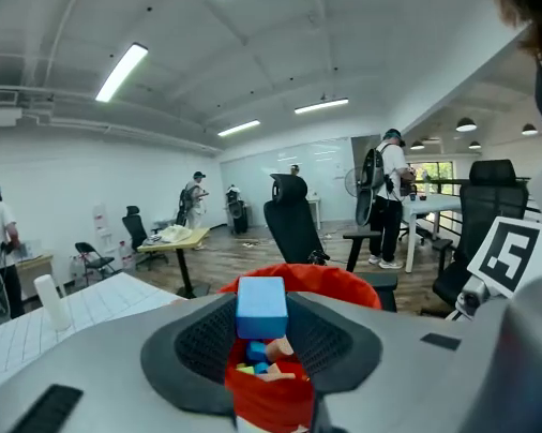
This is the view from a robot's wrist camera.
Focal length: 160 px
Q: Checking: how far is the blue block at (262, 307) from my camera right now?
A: 9.1 cm
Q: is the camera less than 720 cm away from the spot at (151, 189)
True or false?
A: true
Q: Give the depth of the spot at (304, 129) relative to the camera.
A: 435.9 cm
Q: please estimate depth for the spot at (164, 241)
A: 132.7 cm
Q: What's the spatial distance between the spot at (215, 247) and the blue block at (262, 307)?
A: 366.4 cm
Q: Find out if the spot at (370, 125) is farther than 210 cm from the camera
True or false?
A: true
